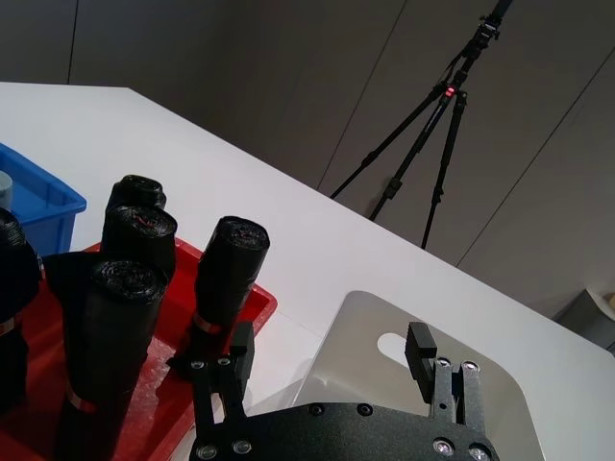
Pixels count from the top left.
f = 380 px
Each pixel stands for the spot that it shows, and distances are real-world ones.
What's the spatial distance between the spot at column 228, row 435 and the spot at column 117, row 238?
0.18 m.
Guess how far the spot at column 117, row 238 is from the lens.
0.25 m.
depth from camera for the spot at column 0, row 227
0.21 m.
Estimate depth: the spot at column 228, row 435.
0.11 m.
Work out how far the spot at column 274, row 112 is from the camera's viewpoint.
2.13 m.
